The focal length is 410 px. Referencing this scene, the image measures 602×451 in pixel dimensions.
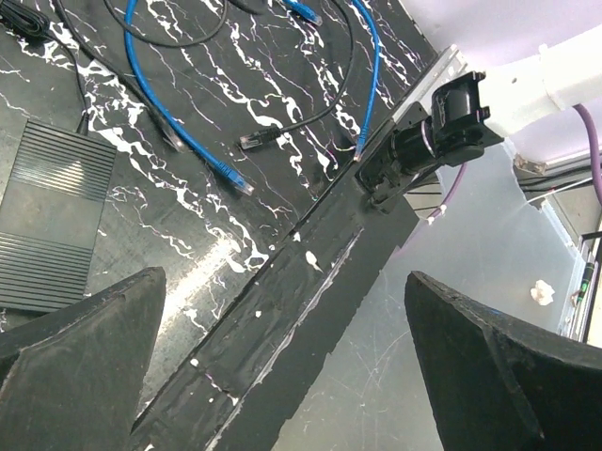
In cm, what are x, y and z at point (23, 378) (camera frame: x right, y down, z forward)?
(-4.8, 2.7, 6.8)

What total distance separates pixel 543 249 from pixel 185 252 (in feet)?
2.291

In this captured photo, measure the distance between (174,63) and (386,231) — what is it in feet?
1.051

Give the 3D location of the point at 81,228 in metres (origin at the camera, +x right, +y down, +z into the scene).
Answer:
(-0.167, 0.003, 0.302)

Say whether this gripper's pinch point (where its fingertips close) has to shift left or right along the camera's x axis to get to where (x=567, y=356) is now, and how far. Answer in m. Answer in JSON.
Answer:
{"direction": "right", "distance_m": 0.054}

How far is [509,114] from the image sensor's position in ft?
1.411

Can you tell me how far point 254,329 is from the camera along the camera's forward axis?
40.0 cm

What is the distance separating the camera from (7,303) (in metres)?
0.267

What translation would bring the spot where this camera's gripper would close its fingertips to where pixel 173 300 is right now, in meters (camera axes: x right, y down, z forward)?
(-0.107, 0.047, 0.208)

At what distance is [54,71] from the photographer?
1.106ft

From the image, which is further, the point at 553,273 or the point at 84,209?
the point at 553,273

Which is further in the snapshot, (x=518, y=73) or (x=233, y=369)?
(x=518, y=73)

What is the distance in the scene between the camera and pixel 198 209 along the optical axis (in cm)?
38.9

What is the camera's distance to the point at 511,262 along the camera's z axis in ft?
2.301

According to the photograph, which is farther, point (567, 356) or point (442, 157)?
point (442, 157)

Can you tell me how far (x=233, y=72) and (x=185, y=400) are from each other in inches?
13.24

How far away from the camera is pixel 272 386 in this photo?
394 mm

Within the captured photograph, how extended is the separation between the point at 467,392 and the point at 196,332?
302 mm

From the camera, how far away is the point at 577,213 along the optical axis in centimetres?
90.1

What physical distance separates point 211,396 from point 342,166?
11.99 inches

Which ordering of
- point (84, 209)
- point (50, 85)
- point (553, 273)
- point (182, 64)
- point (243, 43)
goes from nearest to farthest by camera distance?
1. point (84, 209)
2. point (50, 85)
3. point (182, 64)
4. point (243, 43)
5. point (553, 273)

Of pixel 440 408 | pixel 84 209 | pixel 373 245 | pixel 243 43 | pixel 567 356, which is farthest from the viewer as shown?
pixel 373 245

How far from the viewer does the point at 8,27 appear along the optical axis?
0.324m

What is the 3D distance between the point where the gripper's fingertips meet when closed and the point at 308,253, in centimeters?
30.9

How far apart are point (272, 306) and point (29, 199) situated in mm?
235

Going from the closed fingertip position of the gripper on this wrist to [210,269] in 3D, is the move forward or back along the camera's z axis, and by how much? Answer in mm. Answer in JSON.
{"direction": "forward", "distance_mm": 234}

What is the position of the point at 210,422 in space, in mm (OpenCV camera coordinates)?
(-81, 175, 355)
